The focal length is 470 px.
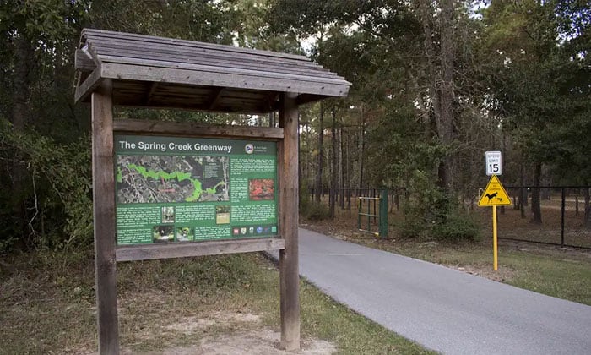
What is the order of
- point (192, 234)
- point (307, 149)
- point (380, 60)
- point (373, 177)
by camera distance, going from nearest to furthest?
1. point (192, 234)
2. point (380, 60)
3. point (373, 177)
4. point (307, 149)

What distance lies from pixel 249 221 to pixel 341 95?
1.63 metres

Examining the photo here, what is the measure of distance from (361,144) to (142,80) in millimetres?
31198

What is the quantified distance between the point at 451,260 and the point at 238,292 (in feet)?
18.7

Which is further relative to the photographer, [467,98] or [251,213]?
[467,98]

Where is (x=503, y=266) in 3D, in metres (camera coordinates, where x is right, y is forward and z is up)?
(4.53, 10.28, -1.94)

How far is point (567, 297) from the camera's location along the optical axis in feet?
24.4

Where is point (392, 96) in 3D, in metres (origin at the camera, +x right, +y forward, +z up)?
(4.44, 21.67, 3.70)

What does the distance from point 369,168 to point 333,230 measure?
5.75 meters

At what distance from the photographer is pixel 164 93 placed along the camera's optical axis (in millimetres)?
5289

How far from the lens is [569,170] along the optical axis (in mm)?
18938

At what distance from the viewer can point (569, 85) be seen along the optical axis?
18.2 meters

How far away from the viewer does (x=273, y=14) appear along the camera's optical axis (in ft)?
56.4

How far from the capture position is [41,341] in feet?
17.5

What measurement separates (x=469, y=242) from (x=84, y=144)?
11.0 meters

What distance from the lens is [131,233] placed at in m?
4.37

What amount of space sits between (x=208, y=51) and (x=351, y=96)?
716 inches

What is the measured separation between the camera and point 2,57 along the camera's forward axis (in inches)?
357

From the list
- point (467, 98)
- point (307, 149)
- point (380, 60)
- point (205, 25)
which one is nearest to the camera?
point (205, 25)

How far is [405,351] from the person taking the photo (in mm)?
5020

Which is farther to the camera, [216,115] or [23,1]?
[216,115]

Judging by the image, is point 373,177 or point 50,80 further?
point 373,177

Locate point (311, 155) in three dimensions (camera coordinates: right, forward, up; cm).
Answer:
(185, 5581, 255)
